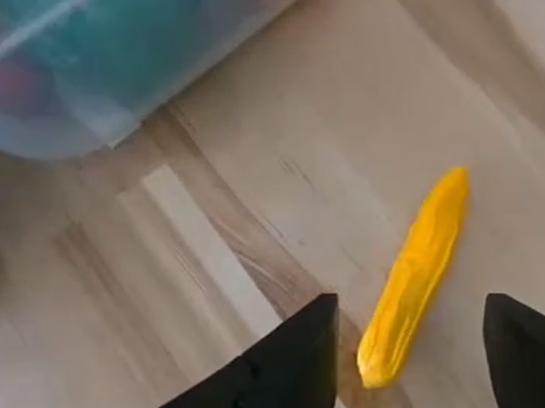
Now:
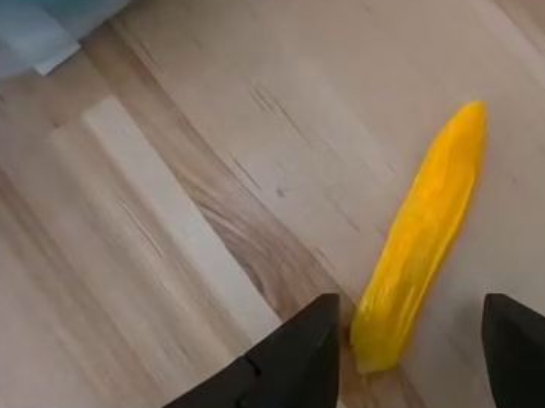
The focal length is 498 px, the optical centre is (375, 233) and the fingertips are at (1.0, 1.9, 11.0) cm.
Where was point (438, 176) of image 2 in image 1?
[428, 227]
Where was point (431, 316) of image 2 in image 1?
[424, 340]
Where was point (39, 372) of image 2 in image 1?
[105, 389]
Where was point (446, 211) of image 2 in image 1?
[435, 255]
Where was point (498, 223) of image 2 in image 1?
[480, 266]
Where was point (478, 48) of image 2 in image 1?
[463, 124]
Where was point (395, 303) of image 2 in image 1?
[393, 330]
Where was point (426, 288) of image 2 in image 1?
[419, 317]
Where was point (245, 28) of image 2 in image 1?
[273, 109]
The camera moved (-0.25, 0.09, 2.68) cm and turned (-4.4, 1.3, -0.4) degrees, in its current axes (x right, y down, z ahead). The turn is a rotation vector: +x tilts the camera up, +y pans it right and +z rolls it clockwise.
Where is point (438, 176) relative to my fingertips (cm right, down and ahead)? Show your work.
In image 1: (428, 227)
Lens distortion: small
With the camera's turn undone = (428, 227) rotated by (4.4, -1.3, 0.4) degrees = (417, 189)
Disparity in x = 417 − 438 = -21 px
Pixels from centre = 417 − 375 = 42 px
Depth = (focal length × move right − pixels from centre × move ahead) / disparity = (498 × (-0.25) − 42 × 2.68) / (-21) = (-124.5 − 112.56) / (-21) = -237.06 / (-21) = 11.3 cm
Right of the camera = (x − centre x) × depth / focal length = (438 − 375) × 11.3 / 498 = 1.4 cm
Down from the camera = (y − centre y) × depth / focal length = (176 − 233) × 11.3 / 498 = -1.3 cm
From the fingertips = (right, down, depth) − fingertips = (1.4, -1.3, 11.3) − (1.0, 1.9, 11.0) = (0.4, -3.2, 0.3) cm
Between the fingers? no
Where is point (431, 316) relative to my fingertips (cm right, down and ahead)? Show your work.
In image 1: (424, 340)
Lens distortion: small
With the camera's turn undone = (424, 340) rotated by (4.4, -1.3, 0.4) degrees = (411, 301)
Disparity in x = 411 − 431 = -20 px
Pixels from centre = 411 − 375 = 36 px
Depth = (focal length × move right − pixels from centre × move ahead) / disparity = (498 × (-0.25) − 36 × 2.68) / (-20) = (-124.5 − 96.48) / (-20) = -220.98 / (-20) = 11.0 cm
Right of the camera = (x − centre x) × depth / focal length = (431 − 375) × 11.0 / 498 = 1.2 cm
Down from the camera = (y − centre y) × depth / focal length = (316 − 233) × 11.0 / 498 = 1.8 cm
From the fingertips = (right, down, depth) − fingertips = (1.2, 1.8, 11.0) − (1.0, 1.9, 11.0) = (0.2, -0.1, 0.0) cm
Between the fingers? yes
